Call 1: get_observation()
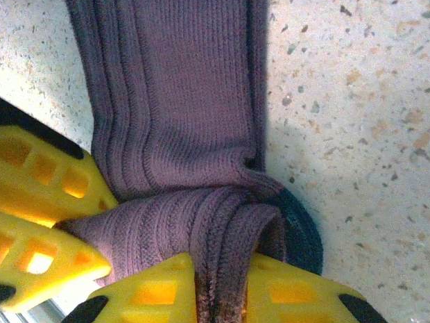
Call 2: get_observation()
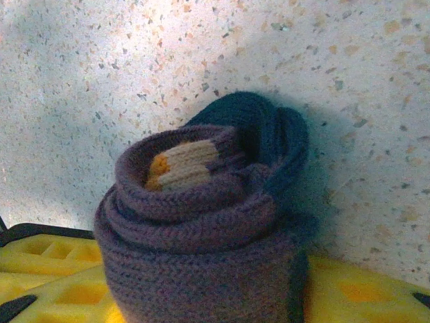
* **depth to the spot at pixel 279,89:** 83 mm.
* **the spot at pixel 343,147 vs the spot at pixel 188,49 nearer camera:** The spot at pixel 343,147.
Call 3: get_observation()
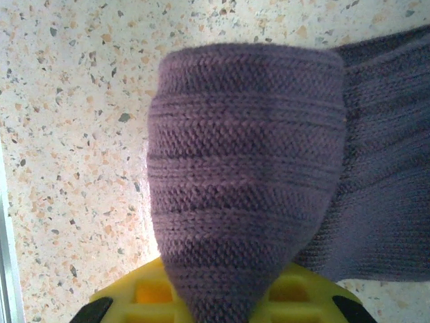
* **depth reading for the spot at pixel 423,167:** 83 mm.
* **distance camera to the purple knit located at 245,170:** 53 mm.
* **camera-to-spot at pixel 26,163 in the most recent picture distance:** 122 mm.
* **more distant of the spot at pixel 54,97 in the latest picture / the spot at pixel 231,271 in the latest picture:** The spot at pixel 54,97 in the latest picture.
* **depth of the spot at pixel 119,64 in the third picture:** 110 mm.
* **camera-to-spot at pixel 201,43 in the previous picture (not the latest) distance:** 98 mm.
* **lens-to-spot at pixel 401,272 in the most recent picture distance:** 88 mm.
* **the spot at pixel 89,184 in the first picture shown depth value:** 114 mm.
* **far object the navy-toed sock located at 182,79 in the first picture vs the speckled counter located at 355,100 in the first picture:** The navy-toed sock.
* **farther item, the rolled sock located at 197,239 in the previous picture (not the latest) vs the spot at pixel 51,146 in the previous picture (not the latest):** The spot at pixel 51,146 in the previous picture (not the latest).
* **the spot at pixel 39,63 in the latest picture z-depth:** 117 mm.
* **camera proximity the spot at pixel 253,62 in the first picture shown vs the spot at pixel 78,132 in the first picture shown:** The spot at pixel 253,62 in the first picture shown.
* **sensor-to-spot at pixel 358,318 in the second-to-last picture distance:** 54 mm.
